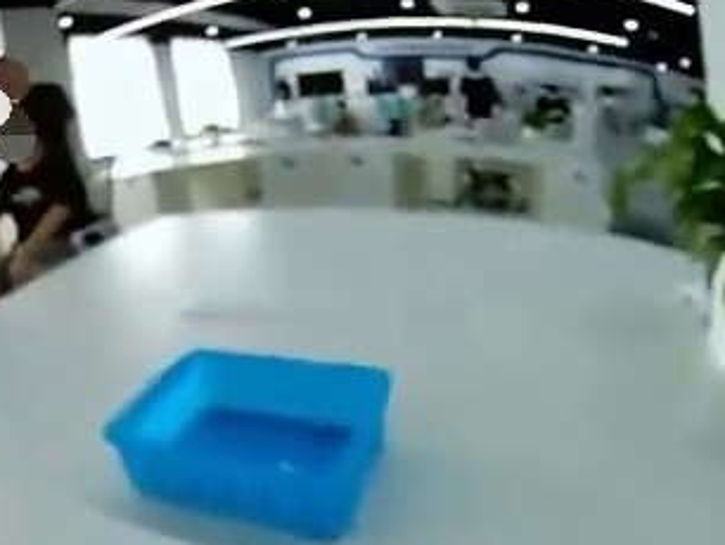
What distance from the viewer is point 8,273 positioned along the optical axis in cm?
181.5

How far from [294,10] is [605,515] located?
234.08 inches

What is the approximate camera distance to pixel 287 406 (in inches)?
14.83

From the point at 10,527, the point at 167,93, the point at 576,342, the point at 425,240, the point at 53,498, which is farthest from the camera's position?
the point at 167,93

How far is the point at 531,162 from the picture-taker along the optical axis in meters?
2.532

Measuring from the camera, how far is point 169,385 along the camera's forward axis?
1.161 ft

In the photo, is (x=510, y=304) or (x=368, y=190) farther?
(x=368, y=190)

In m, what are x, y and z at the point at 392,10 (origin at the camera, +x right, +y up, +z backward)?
(0.482, 2.916, -5.022)

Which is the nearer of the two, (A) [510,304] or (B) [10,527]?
(B) [10,527]

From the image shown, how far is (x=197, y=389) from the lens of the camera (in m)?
0.384

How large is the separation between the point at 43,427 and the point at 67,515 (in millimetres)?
136

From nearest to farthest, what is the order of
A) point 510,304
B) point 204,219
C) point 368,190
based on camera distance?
point 510,304 → point 204,219 → point 368,190

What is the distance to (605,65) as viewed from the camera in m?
4.612

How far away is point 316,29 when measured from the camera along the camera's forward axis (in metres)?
5.327

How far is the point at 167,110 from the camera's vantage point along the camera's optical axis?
5.058 meters

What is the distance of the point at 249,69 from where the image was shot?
5714 millimetres

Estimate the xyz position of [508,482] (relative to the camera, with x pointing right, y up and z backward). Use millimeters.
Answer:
(105, -135, -315)

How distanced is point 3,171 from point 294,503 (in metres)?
2.182

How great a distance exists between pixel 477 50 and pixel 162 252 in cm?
508.0

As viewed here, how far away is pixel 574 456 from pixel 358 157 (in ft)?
7.674

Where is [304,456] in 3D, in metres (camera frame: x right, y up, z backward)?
(-0.040, -0.130, -0.338)

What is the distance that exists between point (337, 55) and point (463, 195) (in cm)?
232.5

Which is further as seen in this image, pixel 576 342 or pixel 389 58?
pixel 389 58
